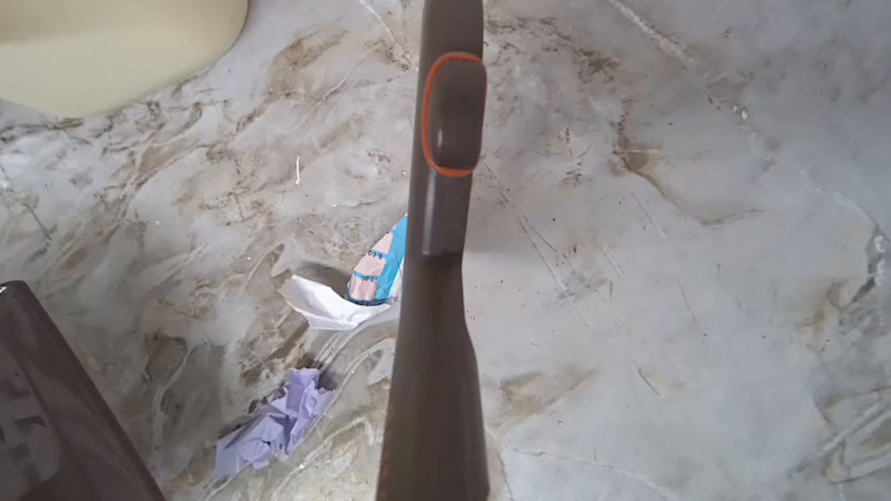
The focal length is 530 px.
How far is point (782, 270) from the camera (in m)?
0.292
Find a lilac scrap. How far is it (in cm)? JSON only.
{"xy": [269, 435], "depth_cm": 34.3}
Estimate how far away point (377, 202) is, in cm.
34.4
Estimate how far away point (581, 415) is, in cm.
30.6
